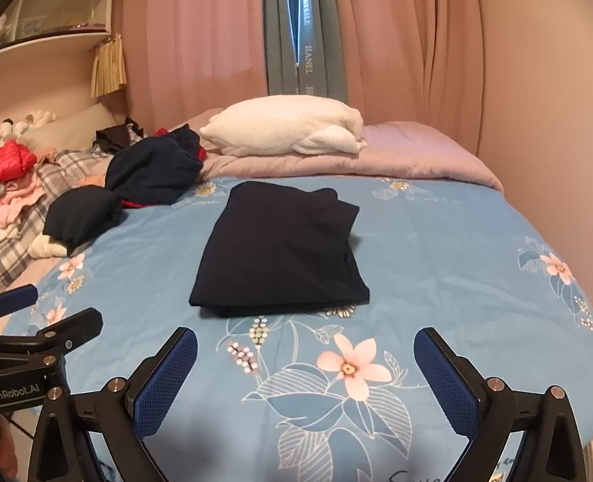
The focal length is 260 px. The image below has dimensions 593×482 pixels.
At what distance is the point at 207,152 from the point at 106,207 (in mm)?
423

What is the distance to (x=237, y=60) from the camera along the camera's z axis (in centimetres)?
118.5

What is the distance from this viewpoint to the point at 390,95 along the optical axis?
120.9 cm

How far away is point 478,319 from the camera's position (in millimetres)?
300

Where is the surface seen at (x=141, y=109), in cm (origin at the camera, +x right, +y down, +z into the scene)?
(-101.0, -85.9, 130.9)

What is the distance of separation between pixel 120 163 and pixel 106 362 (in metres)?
0.67

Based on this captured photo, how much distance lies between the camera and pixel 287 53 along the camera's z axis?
1.14 meters

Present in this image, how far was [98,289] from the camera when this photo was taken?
0.42 meters

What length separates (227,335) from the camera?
0.33 metres

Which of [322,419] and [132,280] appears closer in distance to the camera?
[322,419]

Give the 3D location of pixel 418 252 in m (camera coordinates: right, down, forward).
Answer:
(0.226, 0.019, 0.444)

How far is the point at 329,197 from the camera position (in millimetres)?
507

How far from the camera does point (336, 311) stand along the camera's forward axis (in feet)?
1.16

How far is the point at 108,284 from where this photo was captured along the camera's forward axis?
0.43m

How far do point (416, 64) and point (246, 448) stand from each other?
1626 millimetres

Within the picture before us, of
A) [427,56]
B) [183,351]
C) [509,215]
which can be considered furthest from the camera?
[427,56]

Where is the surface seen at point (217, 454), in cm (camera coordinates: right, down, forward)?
(-8.6, 21.7, 19.1)

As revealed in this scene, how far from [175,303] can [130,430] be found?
0.38 metres

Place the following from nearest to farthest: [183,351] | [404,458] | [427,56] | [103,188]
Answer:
[183,351] → [404,458] → [103,188] → [427,56]

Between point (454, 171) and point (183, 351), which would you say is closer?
point (183, 351)

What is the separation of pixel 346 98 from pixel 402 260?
117.5 cm

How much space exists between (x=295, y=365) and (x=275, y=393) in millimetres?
44

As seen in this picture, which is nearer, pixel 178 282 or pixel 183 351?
pixel 183 351
